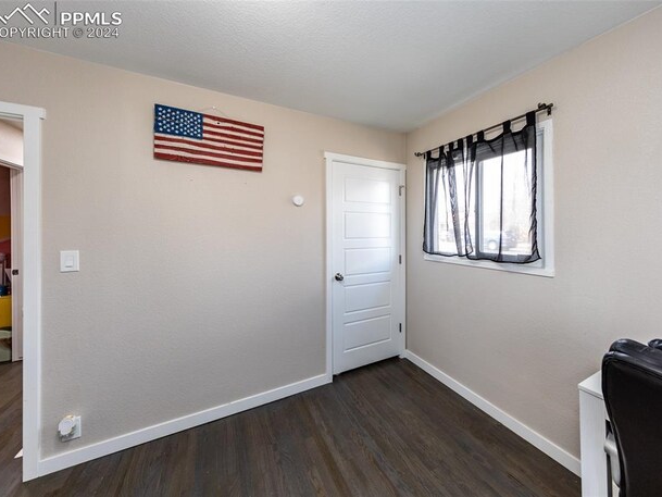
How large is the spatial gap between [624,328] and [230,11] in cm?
257

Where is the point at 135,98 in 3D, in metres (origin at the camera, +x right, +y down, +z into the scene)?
(-1.31, -1.01, 1.74)

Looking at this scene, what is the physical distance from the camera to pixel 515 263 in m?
1.79

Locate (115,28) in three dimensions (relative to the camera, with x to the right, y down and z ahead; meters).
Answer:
(-1.15, -1.18, 1.39)

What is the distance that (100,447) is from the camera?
5.44ft

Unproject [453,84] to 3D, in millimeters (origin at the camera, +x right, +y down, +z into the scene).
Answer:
(911, -1215, 1893)

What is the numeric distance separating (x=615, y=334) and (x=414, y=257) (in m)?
1.59

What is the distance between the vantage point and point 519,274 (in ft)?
5.90

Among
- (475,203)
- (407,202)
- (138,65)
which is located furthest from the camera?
(407,202)

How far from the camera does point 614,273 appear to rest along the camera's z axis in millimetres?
1361

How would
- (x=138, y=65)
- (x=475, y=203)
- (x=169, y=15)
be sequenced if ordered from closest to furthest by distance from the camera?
(x=169, y=15) < (x=138, y=65) < (x=475, y=203)

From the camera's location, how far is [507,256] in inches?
73.0

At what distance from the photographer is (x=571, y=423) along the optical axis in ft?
5.01

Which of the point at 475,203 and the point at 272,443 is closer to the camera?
the point at 272,443

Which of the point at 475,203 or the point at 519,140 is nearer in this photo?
the point at 519,140

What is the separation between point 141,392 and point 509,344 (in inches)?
103

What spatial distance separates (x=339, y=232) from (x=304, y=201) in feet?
1.47

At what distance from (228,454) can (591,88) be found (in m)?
3.08

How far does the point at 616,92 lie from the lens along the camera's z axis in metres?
1.34

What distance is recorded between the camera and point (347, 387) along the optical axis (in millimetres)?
2380

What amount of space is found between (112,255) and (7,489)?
134 cm

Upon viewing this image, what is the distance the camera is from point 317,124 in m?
2.36

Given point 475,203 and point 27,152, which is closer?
point 27,152
